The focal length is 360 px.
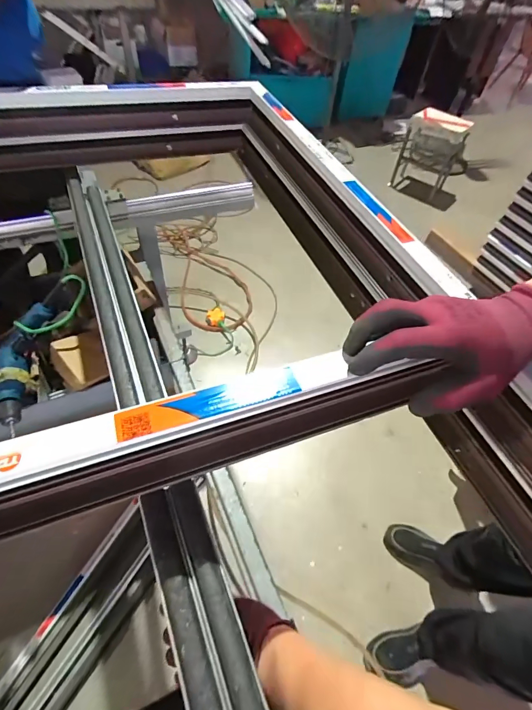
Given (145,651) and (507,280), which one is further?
(507,280)

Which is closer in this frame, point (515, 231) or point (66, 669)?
point (66, 669)

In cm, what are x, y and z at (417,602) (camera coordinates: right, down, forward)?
(44.1, 72.0, 104.8)

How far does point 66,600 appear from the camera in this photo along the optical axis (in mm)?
1021

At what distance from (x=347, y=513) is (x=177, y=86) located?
127.4 centimetres

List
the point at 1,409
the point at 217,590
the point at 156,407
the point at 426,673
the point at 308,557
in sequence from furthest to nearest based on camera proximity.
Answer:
the point at 308,557
the point at 426,673
the point at 1,409
the point at 217,590
the point at 156,407

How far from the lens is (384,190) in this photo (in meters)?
2.599

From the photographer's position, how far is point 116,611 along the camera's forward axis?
3.287ft

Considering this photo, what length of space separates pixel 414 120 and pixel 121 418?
271.2cm

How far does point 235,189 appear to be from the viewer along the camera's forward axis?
3.383 feet

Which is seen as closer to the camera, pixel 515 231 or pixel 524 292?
pixel 524 292

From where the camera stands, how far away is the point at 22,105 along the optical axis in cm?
68.3

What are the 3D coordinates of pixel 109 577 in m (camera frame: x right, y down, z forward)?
(-0.460, 0.652, 1.057)

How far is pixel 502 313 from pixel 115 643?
119.0cm

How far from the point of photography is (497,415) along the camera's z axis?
1.255 ft

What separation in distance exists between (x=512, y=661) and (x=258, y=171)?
1.018 meters

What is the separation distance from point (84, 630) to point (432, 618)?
0.917 meters

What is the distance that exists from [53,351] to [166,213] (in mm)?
472

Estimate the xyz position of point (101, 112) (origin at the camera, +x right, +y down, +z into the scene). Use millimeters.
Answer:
(-336, -495, 736)

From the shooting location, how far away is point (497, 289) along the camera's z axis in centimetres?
176.2

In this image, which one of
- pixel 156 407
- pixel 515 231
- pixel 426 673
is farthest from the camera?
pixel 515 231

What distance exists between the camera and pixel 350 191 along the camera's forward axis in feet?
1.771

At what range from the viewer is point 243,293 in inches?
68.52
